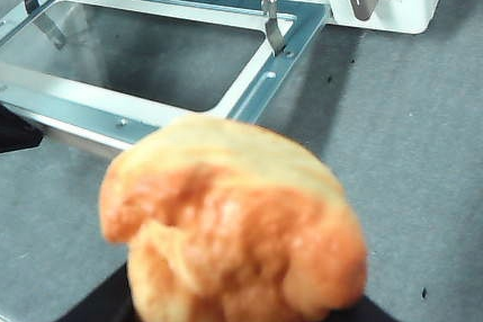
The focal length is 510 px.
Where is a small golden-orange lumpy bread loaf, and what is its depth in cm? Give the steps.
Position in the image: (230, 241)
Opposite edges: (127, 259), (366, 259)
Size in the image = 366 - 127 = 239 px
Actual size ≈ 3.8 cm
Distance = focal length · actual size / size in the image = 510 · 3.8 / 239 = 8.1 cm
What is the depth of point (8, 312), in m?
0.393
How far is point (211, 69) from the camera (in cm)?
42.7
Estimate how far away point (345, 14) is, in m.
0.352
